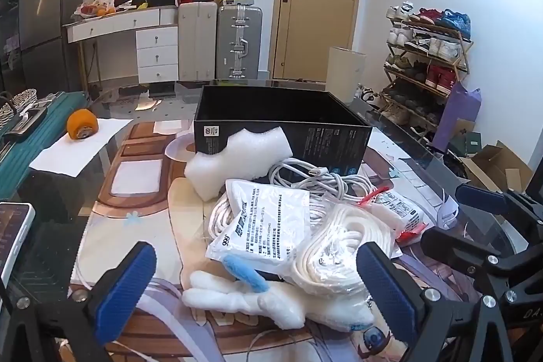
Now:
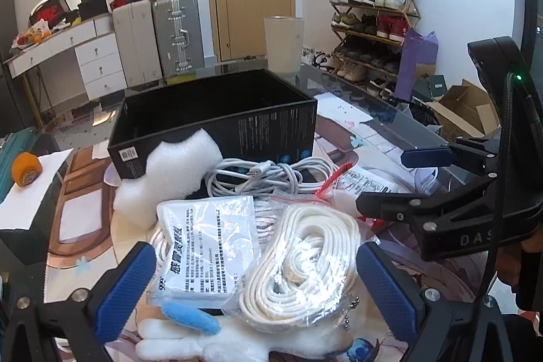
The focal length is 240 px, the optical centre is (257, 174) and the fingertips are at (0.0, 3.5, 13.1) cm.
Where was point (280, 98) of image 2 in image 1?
[339, 120]
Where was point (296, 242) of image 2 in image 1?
[342, 231]
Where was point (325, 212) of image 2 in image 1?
[367, 215]
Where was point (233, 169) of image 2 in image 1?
[296, 166]
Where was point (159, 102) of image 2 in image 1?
[233, 98]
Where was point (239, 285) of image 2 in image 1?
[290, 256]
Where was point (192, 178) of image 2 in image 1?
[262, 165]
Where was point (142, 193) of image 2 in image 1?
[216, 167]
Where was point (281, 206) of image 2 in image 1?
[330, 204]
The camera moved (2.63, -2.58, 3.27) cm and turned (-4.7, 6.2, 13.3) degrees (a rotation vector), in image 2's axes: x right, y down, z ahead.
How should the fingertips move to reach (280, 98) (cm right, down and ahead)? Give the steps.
Match in image 1: (339, 120)
Lens distortion: too large to triangulate
Depth ≈ 25.2 cm
Right of the camera ≈ 2.6 cm
Down from the camera ≈ -8.2 cm
From the fingertips = (right, down, depth) − fingertips = (2.6, -8.2, 25.2) − (0.0, 3.5, 13.1) = (2.6, -11.7, 12.1) cm
Between the fingers? no
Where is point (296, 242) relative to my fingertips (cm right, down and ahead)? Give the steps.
Match in image 1: (342, 231)
Lens distortion: small
With the camera's turn undone = (342, 231) rotated by (4.7, -6.2, -13.3) degrees = (321, 192)
Shift in y = 192 − 242 = -50 px
Pixels from centre = 192 − 174 = 18 px
Depth = (focal length × move down − pixels from centre × move ahead) ÷ shift = (240 × (-2.58) − 18 × 3.27) ÷ (-50) = (-619.2 − 58.86) ÷ (-50) = -678.06 ÷ (-50) = 13.6 cm
Right of the camera ≈ 2.3 cm
Down from the camera ≈ 4.1 cm
From the fingertips = (right, down, depth) − fingertips = (2.3, 4.1, 13.6) − (0.0, 3.5, 13.1) = (2.3, 0.6, 0.5) cm
Between the fingers? maybe
